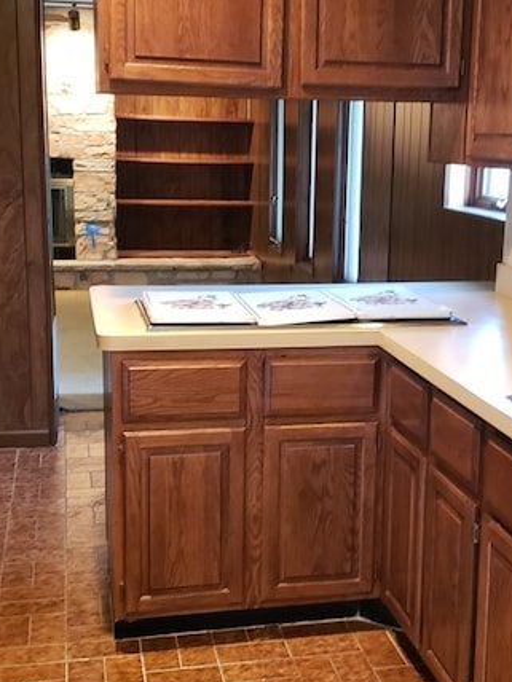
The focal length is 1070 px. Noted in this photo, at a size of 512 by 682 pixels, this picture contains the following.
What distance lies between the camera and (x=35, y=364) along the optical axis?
4867 mm

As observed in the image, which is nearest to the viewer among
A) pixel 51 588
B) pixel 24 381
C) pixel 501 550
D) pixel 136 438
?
pixel 501 550

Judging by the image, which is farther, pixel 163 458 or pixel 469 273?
pixel 469 273

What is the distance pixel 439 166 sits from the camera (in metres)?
4.04

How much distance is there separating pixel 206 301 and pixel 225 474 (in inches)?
20.9

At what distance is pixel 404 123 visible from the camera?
4.10 m

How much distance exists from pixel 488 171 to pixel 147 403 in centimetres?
182

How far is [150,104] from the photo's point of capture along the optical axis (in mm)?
8908

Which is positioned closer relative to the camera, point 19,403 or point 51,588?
point 51,588

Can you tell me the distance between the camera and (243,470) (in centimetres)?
293

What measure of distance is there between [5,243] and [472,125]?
2421 millimetres

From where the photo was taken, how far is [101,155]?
9327 mm

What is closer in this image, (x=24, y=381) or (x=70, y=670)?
(x=70, y=670)

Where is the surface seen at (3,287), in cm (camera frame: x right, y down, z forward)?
(-111, -23, 480)

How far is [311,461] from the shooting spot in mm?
2968

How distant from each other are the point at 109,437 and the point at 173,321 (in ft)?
1.24

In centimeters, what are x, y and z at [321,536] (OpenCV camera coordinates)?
(19, 56, 303)

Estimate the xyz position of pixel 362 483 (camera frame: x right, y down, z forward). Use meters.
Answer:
(0.30, 0.41, 3.00)

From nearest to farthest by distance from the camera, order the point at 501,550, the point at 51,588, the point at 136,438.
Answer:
the point at 501,550
the point at 136,438
the point at 51,588

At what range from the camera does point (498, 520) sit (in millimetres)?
2175

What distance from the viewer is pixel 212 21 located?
2.92 meters

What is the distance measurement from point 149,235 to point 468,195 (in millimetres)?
5957

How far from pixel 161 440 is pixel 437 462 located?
0.76 metres
